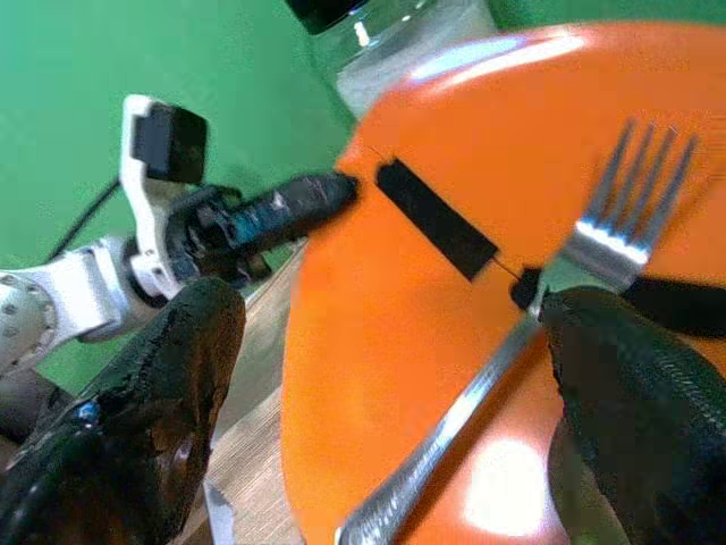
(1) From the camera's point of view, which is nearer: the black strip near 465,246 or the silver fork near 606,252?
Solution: silver fork
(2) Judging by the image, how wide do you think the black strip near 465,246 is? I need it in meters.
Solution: 0.017
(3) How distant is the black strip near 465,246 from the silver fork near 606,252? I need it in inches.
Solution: 2.4
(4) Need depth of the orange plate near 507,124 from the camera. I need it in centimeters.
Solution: 19.7
